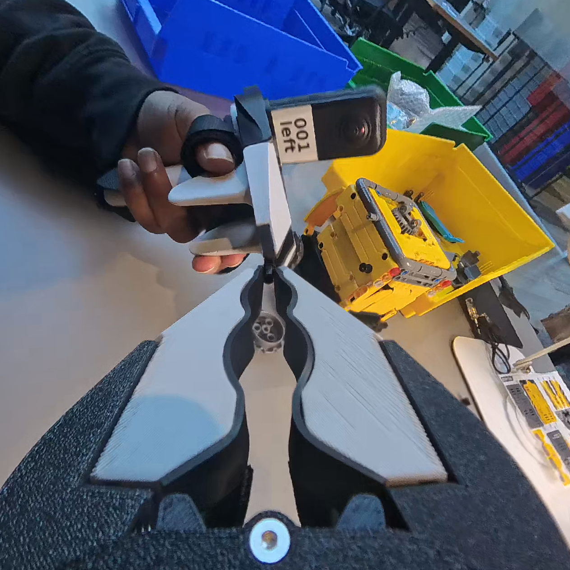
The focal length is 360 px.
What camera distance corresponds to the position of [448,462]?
0.214 feet

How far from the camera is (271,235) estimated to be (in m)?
0.156

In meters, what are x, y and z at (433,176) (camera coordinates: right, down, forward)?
(0.248, -0.180, 0.629)

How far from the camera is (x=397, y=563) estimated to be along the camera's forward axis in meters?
0.048

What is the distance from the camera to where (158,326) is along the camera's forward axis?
0.260m

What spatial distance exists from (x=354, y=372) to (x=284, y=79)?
520mm

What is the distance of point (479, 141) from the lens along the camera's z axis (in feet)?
2.465

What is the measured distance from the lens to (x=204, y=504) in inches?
2.73

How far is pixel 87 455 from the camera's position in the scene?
0.211 ft

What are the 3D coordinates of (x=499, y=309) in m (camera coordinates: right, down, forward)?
(0.333, 0.040, 0.575)

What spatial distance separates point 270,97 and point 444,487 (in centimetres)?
55.6

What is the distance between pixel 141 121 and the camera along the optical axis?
260 millimetres

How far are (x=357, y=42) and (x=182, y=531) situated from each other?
2.519 feet

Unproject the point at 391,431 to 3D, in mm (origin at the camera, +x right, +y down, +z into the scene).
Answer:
(21, 29, 71)

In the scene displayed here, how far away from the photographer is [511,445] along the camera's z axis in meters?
0.385
